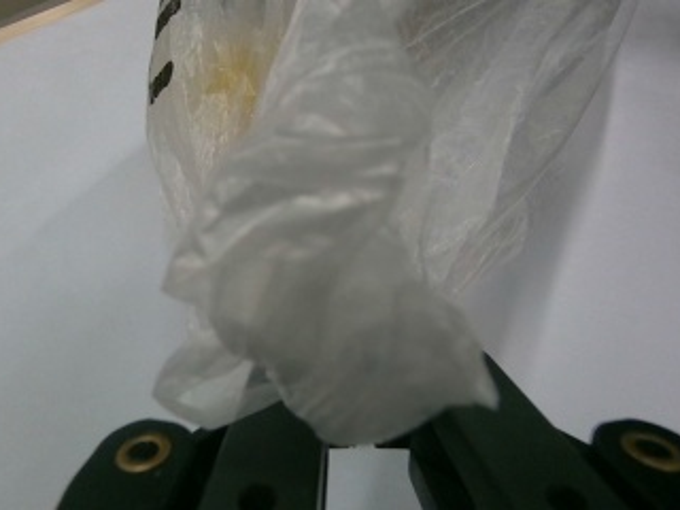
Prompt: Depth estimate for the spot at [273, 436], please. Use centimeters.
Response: 6.3 cm

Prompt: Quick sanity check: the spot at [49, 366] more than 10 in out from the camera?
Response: No

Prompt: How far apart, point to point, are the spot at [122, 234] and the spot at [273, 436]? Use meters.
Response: 0.183 m

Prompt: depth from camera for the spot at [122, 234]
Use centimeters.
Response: 21.5 cm

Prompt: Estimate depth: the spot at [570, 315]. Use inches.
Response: 8.2 in

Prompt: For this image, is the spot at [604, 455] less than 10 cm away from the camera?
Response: Yes

